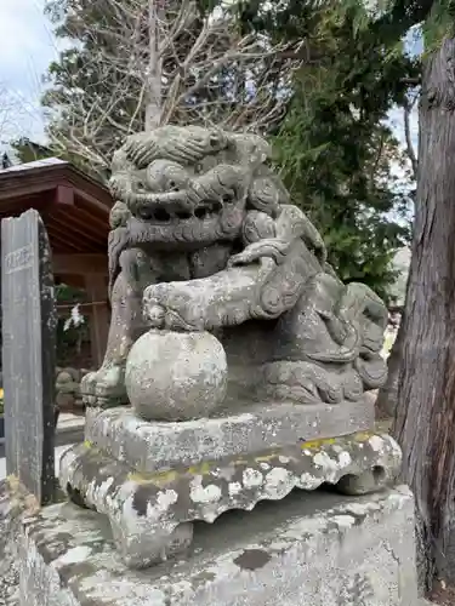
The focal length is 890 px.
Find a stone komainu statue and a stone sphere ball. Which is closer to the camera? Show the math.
Stone komainu statue: at (231, 274), depth: about 229.4 cm
Stone sphere ball: at (176, 375), depth: about 208.3 cm
Comparison: 208.3 < 229.4
Answer: stone sphere ball
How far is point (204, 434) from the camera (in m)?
2.109
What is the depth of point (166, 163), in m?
2.236
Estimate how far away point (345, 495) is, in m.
2.407
